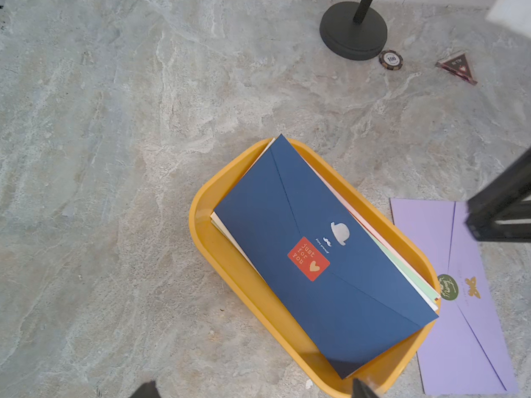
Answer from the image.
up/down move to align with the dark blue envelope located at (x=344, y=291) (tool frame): down 90 millimeters
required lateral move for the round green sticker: right
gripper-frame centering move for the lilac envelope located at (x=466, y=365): right 231 millimeters, down 178 millimeters
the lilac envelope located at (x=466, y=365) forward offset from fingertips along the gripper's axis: 153 millimeters
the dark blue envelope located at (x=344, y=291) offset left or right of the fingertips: right 87 millimeters
